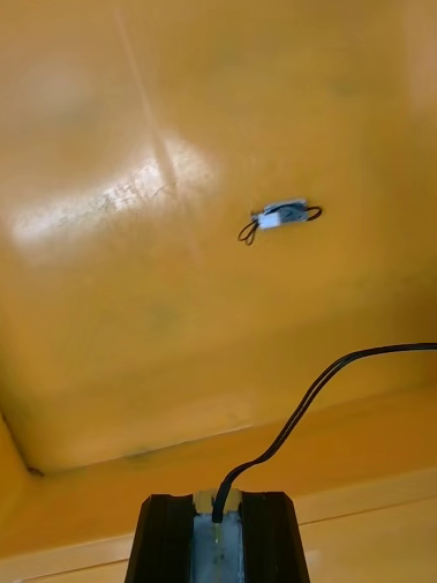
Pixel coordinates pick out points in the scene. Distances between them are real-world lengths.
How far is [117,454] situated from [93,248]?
13.2 centimetres

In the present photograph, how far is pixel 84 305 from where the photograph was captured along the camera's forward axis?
0.265 m

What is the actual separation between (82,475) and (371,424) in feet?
0.596

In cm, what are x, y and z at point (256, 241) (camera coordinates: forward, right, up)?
(24.7, 2.1, 2.7)

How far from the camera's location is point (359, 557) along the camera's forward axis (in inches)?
11.43

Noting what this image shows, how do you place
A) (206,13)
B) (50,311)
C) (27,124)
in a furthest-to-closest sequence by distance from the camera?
1. (50,311)
2. (27,124)
3. (206,13)

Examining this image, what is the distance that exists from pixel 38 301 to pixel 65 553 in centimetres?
13.6

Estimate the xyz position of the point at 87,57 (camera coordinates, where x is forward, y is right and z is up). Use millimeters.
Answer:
(231, -67, 119)

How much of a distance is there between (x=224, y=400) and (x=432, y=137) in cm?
18.2

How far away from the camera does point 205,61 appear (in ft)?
0.744

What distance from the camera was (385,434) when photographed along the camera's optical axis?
231 mm

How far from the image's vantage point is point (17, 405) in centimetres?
28.6

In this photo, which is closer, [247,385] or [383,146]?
[383,146]

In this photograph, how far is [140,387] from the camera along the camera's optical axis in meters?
0.275

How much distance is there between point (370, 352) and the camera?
25.6cm

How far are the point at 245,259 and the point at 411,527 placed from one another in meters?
0.154

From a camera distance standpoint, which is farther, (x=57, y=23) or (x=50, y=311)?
(x=50, y=311)

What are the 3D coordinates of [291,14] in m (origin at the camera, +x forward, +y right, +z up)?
(0.218, 0.035, 0.134)

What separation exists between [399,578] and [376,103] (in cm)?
29.3

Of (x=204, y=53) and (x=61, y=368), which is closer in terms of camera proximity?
(x=204, y=53)

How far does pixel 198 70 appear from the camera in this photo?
228mm

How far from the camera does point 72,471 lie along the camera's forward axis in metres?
0.294

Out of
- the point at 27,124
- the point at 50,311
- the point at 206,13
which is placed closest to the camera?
the point at 206,13
